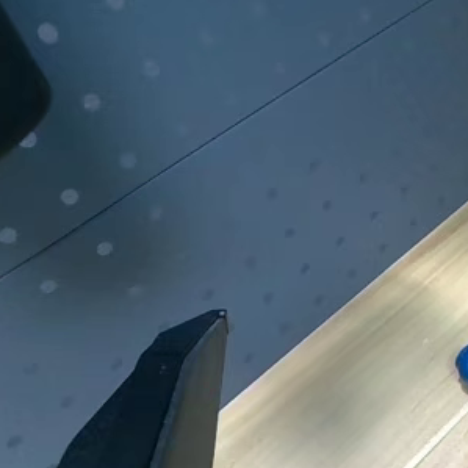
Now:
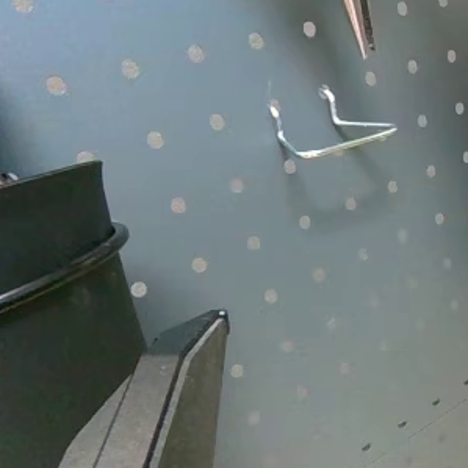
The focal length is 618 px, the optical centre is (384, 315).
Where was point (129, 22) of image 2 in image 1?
out of view
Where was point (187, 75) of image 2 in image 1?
out of view
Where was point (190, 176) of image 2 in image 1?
out of view
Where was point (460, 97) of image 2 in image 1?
out of view
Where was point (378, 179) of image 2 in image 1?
out of view
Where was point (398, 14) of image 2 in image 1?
out of view
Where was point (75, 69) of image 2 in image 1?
out of view
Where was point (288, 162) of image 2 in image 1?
out of view
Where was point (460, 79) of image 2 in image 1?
out of view
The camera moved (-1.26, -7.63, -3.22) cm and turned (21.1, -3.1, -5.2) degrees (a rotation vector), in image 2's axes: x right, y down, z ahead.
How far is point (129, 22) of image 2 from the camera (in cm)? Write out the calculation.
In image 1: out of view, so can't triangulate
Depth by eye ≈ 21.1 cm
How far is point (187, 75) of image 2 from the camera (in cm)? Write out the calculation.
In image 1: out of view, so can't triangulate
Depth by eye ≈ 22.7 cm
